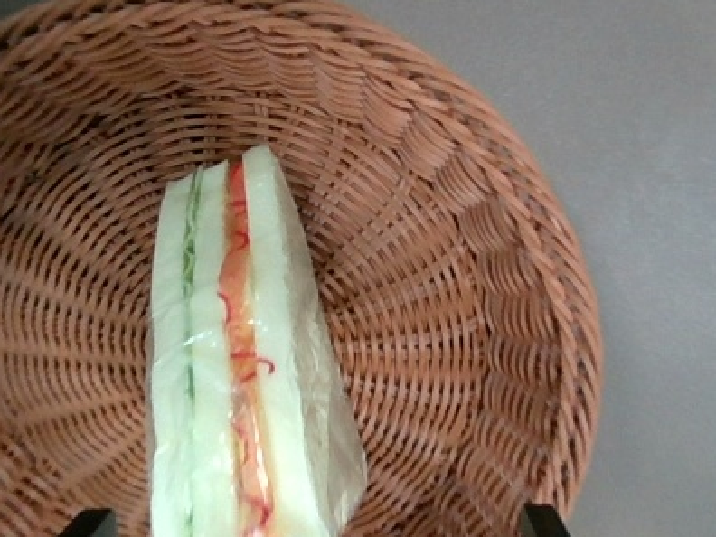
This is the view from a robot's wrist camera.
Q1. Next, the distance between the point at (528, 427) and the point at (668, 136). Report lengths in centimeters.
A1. ~13.5 cm

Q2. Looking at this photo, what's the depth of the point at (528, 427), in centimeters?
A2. Approximately 27.5 cm.

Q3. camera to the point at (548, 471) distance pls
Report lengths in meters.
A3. It's roughly 0.260 m from the lens.

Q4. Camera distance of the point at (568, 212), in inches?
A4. The depth is 11.6 in.

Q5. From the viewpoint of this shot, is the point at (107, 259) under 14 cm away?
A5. No.

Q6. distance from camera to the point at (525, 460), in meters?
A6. Depth: 0.275 m.

